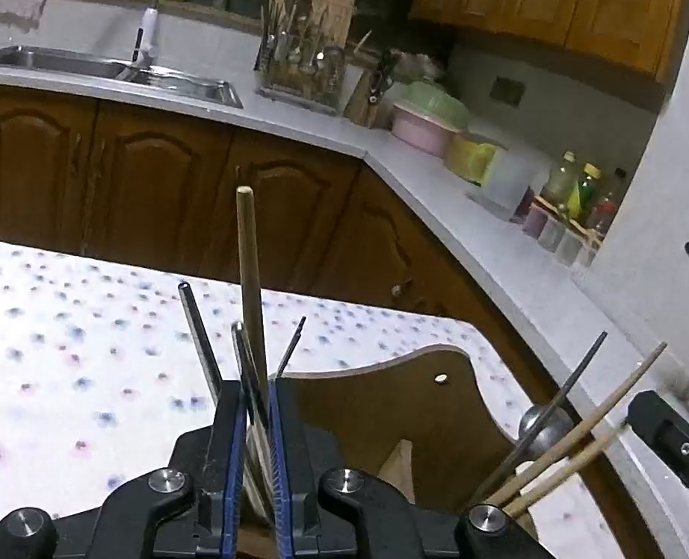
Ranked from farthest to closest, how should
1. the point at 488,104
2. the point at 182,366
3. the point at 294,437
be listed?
1. the point at 488,104
2. the point at 182,366
3. the point at 294,437

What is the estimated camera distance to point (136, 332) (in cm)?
37.9

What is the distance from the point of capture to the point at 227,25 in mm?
1372

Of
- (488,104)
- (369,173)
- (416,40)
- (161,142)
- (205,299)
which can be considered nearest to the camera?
(205,299)

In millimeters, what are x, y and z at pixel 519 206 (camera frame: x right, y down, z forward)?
(456, -182, 1118)

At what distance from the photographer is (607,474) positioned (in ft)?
1.462

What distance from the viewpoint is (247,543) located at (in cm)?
16.2

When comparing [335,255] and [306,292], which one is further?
[306,292]

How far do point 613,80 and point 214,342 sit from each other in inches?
42.83

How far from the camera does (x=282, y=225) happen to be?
1.260 meters

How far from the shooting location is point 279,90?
4.683ft

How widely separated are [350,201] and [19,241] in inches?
36.84

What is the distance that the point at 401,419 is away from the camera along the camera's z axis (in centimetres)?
20.8

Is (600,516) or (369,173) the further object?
(369,173)

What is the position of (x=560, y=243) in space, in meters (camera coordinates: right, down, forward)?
(0.512, -0.080, 0.995)

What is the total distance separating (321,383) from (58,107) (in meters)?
1.073

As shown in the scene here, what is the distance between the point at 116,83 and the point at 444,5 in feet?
3.680

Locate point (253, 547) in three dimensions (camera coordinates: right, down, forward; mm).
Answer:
(-32, 110, 163)

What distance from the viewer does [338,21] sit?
1371 mm

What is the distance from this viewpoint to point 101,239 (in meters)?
1.119

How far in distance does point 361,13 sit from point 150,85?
96.8 centimetres

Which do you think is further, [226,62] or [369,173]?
[226,62]

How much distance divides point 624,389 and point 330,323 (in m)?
0.364
